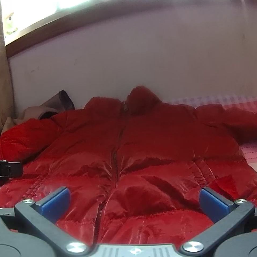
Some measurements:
1. the camera and the spot at (53, 157) less than 230 millimetres apart? (Y/N)
N
2. the camera and the spot at (117, 139) less than 260 millimetres apart? (Y/N)
N
3. the camera and the spot at (208, 97) less than 400 millimetres apart? (Y/N)
N
4. the camera and the spot at (39, 38) less than 400 millimetres apart? (Y/N)
N
